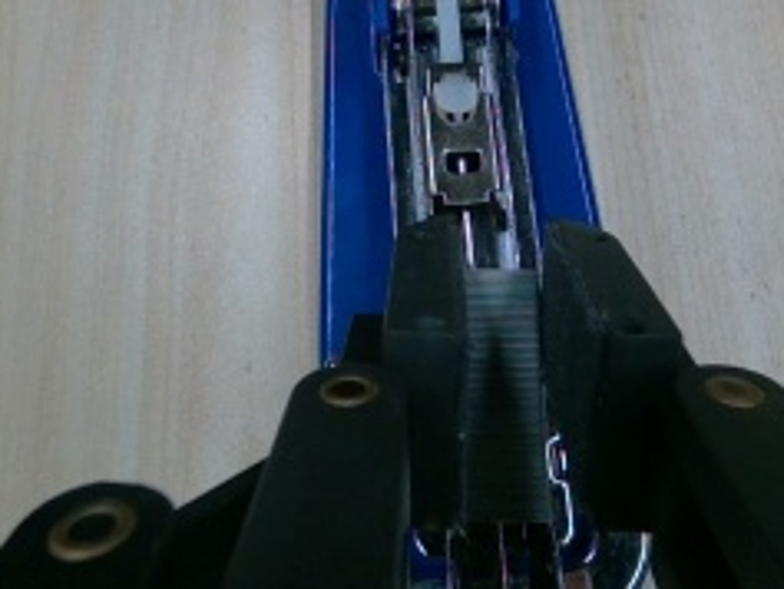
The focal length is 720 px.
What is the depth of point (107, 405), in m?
0.14
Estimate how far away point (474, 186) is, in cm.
11.8
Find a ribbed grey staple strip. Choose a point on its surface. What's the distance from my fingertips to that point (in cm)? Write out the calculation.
Where the fingertips would meet: pixel (495, 276), depth ≈ 11.2 cm
Ribbed grey staple strip: pixel (501, 312), depth ≈ 9.6 cm
Ahead = object depth - fingertip depth = 9.6 - 11.2 = -1.6 cm
Right of the fingertips ≈ -0.1 cm
Down from the fingertips ≈ 0.4 cm
Straight-line distance = sqrt(ahead^2 + right^2 + down^2) = sqrt((-1.6)^2 + (-0.1)^2 + 0.4^2) = 1.7 cm
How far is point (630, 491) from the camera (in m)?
0.08
